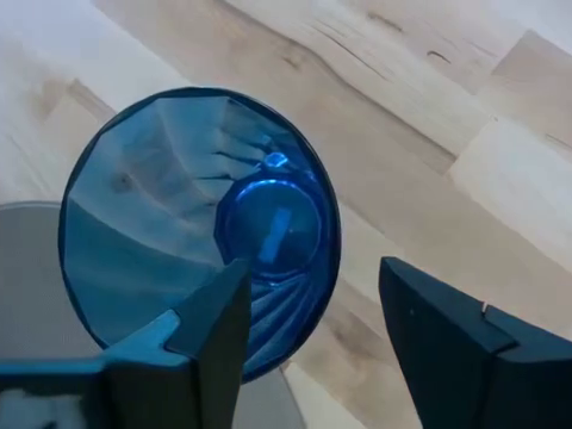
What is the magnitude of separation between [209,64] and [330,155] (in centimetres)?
9.3

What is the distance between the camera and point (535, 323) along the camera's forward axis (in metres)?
0.204

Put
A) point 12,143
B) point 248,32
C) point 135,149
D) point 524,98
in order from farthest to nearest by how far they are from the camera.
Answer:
1. point 12,143
2. point 248,32
3. point 524,98
4. point 135,149

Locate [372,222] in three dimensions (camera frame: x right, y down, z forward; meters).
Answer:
(0.048, 0.004, 0.218)

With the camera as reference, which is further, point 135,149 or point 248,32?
point 248,32

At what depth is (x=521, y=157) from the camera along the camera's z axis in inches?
8.01

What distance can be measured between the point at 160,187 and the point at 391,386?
0.174 metres

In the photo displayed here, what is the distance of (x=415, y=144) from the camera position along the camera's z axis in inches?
8.37

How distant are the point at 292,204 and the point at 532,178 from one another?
156 millimetres

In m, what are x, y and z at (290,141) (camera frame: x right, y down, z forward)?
(0.001, -0.021, 0.111)

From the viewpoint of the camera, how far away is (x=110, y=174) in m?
0.121

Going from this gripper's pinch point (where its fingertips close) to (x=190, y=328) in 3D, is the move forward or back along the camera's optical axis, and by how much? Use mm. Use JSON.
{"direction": "back", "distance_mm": 43}

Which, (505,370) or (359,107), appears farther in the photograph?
(359,107)

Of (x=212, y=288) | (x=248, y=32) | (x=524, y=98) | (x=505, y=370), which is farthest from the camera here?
(x=248, y=32)

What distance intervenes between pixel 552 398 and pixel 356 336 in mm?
178

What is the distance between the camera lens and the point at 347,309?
0.222m

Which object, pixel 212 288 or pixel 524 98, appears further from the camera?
pixel 524 98

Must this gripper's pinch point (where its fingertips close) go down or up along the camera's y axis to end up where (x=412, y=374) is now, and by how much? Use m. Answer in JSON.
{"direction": "down", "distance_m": 0.019}

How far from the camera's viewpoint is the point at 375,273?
218 mm

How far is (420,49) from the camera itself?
21.2 centimetres

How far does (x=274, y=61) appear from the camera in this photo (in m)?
0.228

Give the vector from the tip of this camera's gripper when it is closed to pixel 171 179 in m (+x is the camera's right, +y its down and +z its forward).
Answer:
(-0.047, -0.029, 0.013)

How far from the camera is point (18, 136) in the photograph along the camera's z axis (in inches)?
10.33

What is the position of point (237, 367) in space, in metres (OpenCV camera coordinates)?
(-0.011, 0.035, 0.088)

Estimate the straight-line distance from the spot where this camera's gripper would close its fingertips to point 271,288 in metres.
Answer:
0.017

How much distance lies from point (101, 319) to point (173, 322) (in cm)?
6.6

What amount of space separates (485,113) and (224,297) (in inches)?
7.38
